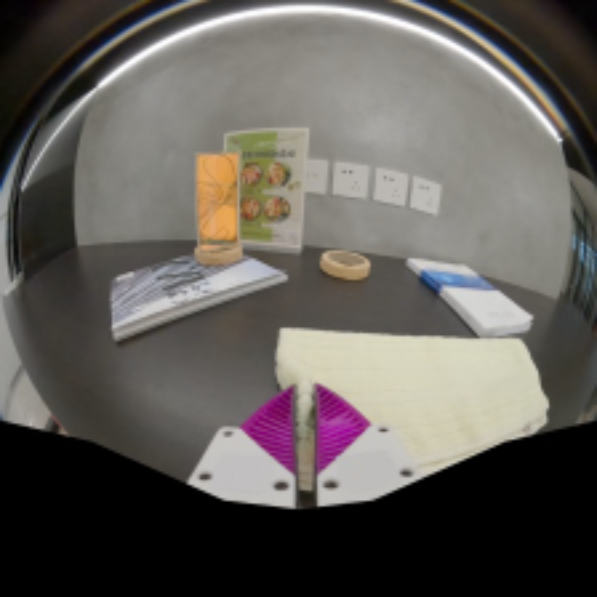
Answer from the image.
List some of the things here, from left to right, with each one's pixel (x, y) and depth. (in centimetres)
1. book: [158, 294], 32.6 cm
2. orange sign: [217, 195], 38.5 cm
3. green menu poster: [273, 163], 47.3 cm
4. white wall socket: [315, 179], 52.5 cm
5. tape roll: [342, 265], 43.3 cm
6. white wall socket: [350, 179], 51.4 cm
7. white wall socket: [390, 187], 50.8 cm
8. white wall socket: [425, 195], 50.2 cm
9. cream towel: [449, 401], 17.3 cm

